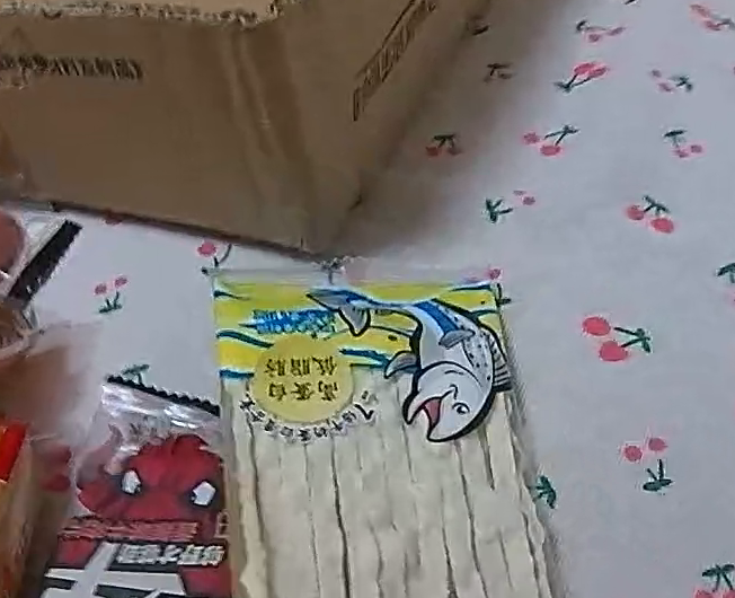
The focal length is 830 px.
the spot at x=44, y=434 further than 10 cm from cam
yes
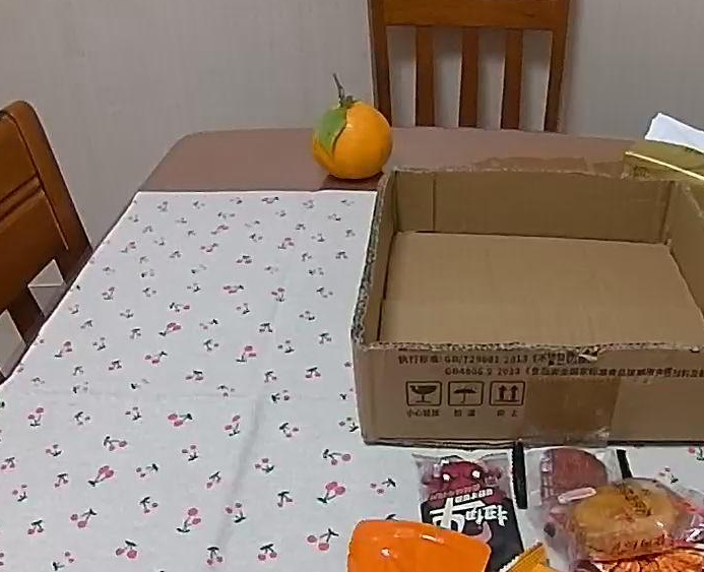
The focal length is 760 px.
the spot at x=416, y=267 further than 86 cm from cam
no
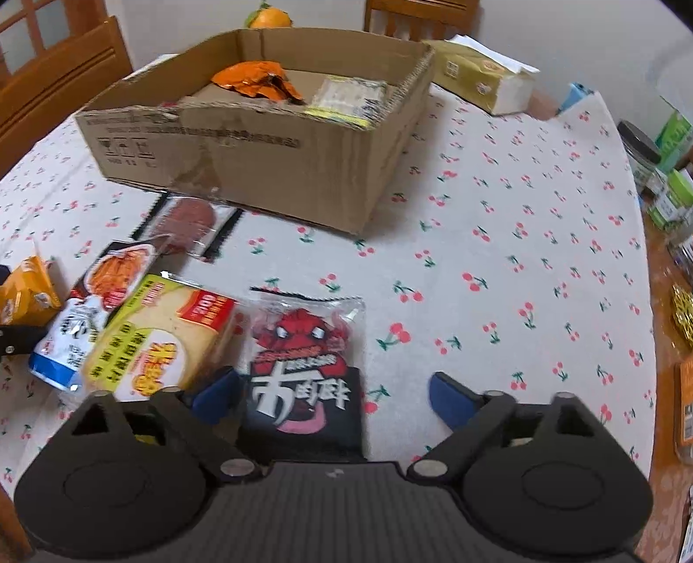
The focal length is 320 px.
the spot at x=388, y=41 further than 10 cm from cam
yes
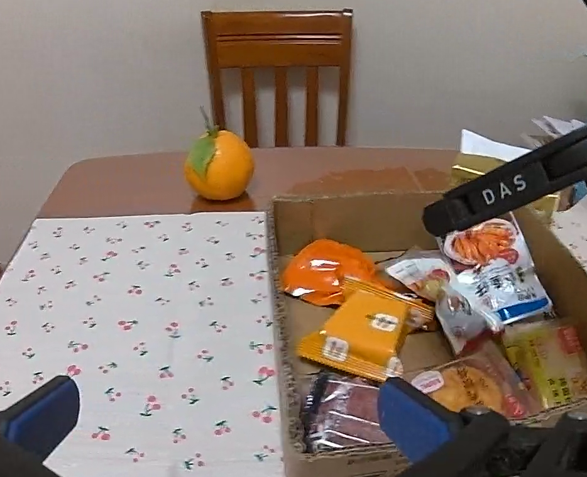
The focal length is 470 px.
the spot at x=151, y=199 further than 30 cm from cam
yes
